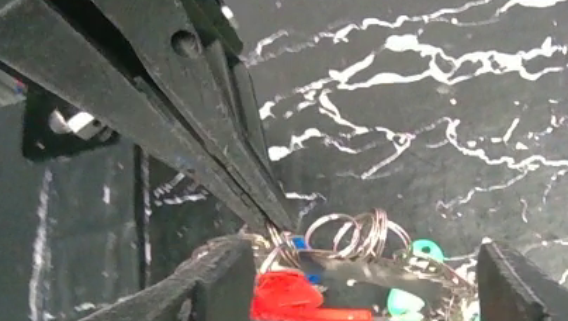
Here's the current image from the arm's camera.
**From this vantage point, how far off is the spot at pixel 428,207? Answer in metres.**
The spot at pixel 428,207 sits about 0.351 meters away.

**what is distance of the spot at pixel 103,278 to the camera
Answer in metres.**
Approximately 0.407 meters.

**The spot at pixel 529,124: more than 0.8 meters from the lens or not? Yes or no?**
no

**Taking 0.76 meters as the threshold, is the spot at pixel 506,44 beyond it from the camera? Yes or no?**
no

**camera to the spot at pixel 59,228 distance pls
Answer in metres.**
Roughly 0.432 meters.

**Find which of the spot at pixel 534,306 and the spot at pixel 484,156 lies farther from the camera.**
The spot at pixel 484,156 is the farther one.

